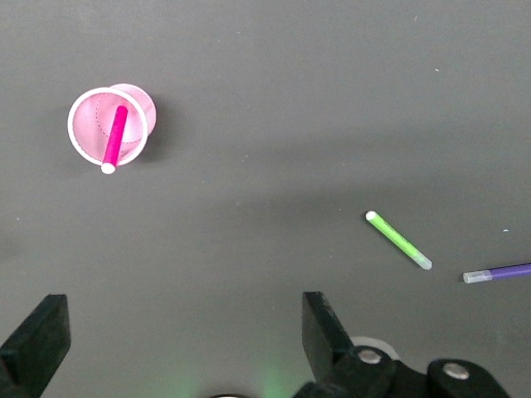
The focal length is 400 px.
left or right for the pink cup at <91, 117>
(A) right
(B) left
B
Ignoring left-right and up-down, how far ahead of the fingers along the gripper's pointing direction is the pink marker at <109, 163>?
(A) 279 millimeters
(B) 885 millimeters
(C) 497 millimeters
A
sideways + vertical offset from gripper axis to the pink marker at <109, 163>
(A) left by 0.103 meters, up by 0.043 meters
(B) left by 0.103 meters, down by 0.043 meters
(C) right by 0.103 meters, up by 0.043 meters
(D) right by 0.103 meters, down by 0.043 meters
A
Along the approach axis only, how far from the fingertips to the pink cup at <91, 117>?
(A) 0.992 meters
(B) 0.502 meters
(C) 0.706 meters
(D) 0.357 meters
D
